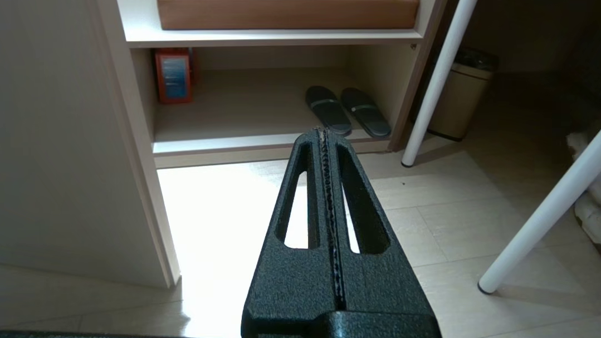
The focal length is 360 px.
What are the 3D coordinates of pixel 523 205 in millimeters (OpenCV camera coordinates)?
(709, 115, 1178)

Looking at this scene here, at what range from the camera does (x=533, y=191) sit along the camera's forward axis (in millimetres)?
1223

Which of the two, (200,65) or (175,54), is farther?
(200,65)

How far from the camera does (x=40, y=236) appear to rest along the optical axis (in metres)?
0.736

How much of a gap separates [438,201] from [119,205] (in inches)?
35.96

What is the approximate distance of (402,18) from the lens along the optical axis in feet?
3.333

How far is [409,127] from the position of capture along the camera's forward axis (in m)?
1.375

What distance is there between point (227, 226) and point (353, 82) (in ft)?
2.606

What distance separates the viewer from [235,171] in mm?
1134

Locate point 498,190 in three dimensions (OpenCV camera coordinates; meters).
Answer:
(0.648, 0.070, 1.215)

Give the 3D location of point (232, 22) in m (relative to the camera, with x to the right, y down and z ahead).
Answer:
(-0.175, -0.373, 0.906)

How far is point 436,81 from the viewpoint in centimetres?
103.2

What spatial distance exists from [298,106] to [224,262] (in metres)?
0.631

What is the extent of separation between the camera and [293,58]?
1468 mm

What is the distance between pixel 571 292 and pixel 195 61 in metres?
1.393

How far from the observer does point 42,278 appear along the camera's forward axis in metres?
0.838

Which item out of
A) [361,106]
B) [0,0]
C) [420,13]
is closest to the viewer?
[0,0]

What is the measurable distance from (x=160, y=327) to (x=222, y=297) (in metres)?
0.149

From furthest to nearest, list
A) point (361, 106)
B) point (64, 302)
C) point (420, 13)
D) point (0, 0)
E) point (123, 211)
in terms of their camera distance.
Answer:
point (361, 106), point (420, 13), point (64, 302), point (123, 211), point (0, 0)

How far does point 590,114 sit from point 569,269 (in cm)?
90.4

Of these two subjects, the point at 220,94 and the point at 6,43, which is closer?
the point at 6,43

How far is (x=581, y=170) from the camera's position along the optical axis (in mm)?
644

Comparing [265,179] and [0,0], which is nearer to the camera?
[0,0]
